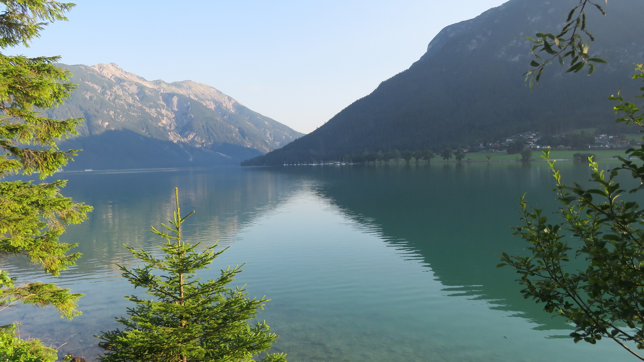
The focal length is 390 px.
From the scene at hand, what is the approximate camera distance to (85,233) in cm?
4389

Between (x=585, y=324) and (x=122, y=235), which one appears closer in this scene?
(x=585, y=324)

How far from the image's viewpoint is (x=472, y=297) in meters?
20.8

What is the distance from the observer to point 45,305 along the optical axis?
37.4 ft

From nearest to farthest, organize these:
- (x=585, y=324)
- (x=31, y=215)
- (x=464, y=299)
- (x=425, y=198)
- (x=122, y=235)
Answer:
(x=585, y=324)
(x=31, y=215)
(x=464, y=299)
(x=122, y=235)
(x=425, y=198)

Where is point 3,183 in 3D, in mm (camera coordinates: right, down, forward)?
(-8265, 54, 10154)

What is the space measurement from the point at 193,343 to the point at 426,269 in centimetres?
2101

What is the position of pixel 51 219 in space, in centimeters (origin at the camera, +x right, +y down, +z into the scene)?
(-810, 117, 1173)

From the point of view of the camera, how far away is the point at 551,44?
121 inches

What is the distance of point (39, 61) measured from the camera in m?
11.0

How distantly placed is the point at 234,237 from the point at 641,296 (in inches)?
1470

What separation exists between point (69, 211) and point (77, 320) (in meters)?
10.5

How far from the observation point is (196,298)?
803 cm

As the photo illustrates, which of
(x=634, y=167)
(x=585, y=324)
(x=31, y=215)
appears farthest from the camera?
(x=31, y=215)

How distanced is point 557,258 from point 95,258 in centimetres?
3575

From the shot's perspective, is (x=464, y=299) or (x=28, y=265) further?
(x=28, y=265)

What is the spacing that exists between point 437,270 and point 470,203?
3243 cm

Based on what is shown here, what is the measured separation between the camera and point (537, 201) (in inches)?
1966

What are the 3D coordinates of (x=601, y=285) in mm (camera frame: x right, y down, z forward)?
(2643, 987, 3632)

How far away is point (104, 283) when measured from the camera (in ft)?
84.1

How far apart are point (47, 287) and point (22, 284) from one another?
14632 mm

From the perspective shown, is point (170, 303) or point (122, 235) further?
point (122, 235)

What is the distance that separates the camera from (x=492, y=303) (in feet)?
64.9
